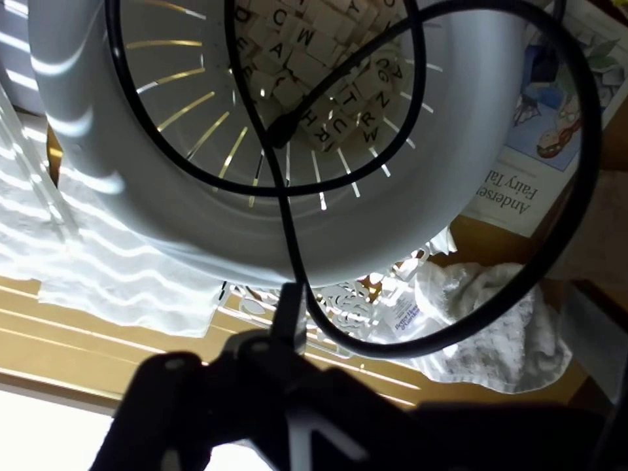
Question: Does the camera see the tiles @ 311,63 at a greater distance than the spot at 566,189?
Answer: Nope

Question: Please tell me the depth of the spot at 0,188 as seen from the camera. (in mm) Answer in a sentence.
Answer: The spot at 0,188 appears at a camera distance of 428 mm.

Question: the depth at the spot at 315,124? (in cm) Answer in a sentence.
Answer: The spot at 315,124 sits 40.7 cm from the camera.

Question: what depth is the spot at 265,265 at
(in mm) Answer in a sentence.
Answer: The estimated depth of the spot at 265,265 from the camera is 323 mm.

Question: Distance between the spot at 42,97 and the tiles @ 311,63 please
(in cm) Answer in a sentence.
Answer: Going straight from the spot at 42,97 to the tiles @ 311,63 covers 19.3 cm.

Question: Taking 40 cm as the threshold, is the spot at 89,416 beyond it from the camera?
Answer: Yep

